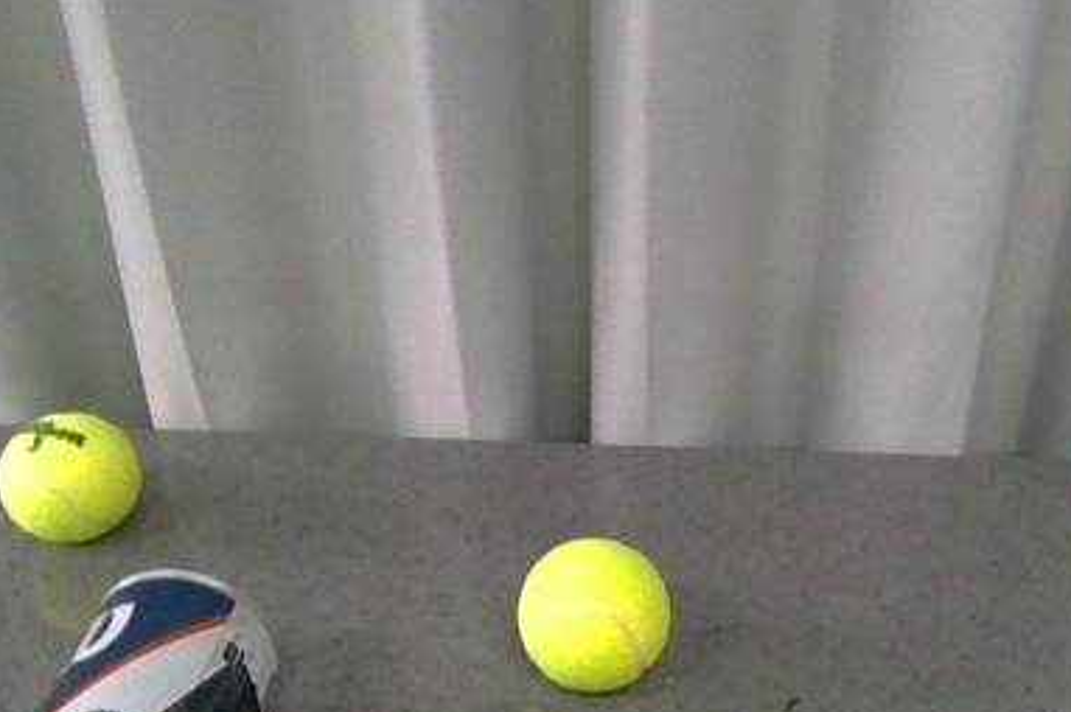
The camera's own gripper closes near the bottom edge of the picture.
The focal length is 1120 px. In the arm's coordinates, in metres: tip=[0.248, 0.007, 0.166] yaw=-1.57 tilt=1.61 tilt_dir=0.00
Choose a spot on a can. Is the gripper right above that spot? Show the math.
Can: pixel (113, 693)
Where the gripper would land: below the picture
Offset right in the picture: about -0.193 m
Offset up in the picture: about 0.232 m
Picture right, in the arm's axes = (cos(yaw), sin(yaw)) = (cos(-1.57), sin(-1.57)) = (0.001, -1.000)
Picture up, in the arm's axes = (-sin(yaw), cos(yaw)) = (1.000, 0.001)
Move = offset right * picture right + offset up * picture up = -0.193 * (0.001, -1.000) + 0.232 * (1.000, 0.001) = (0.232, 0.193) m
Goal = tip + move = (0.248, 0.007) + (0.232, 0.193) = (0.480, 0.200) m
Distance to move = sqrt(0.232^2 + 0.193^2) = 0.302 m
Lined up (within 0.02 m)? 0.302 >= 0.02, so no
